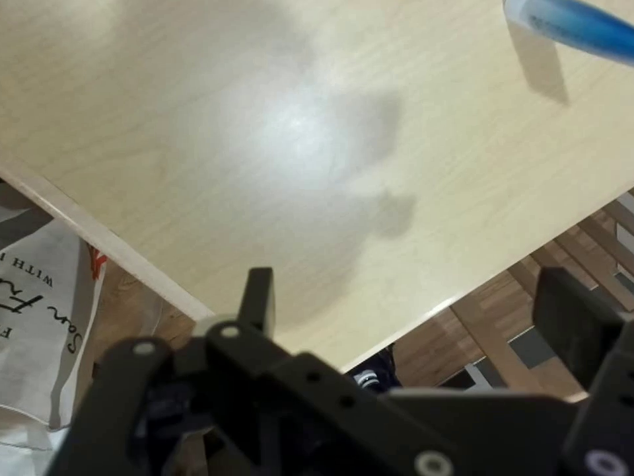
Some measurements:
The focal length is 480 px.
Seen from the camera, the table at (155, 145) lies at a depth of 32.4 centimeters.
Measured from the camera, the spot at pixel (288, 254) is 43.0 centimeters away.
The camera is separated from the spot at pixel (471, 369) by 282.9 centimeters.
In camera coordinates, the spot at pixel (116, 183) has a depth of 33.1 centimeters.
